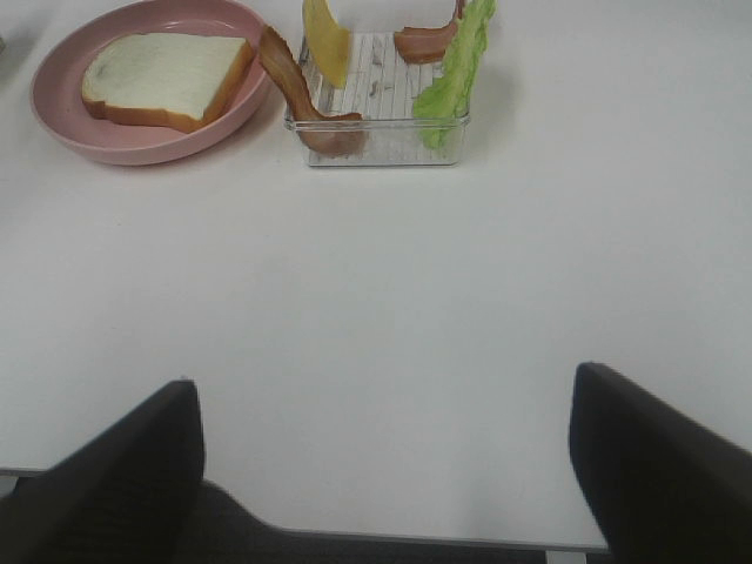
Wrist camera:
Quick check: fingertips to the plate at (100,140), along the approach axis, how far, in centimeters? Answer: 38.2 cm ahead.
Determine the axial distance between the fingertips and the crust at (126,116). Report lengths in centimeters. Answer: Approximately 39.0 cm.
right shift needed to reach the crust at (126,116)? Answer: No
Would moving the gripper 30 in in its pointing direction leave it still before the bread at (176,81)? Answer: No
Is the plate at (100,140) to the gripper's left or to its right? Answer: Left for the plate at (100,140).
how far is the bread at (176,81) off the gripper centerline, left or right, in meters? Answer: Maybe 0.155 m to the left.
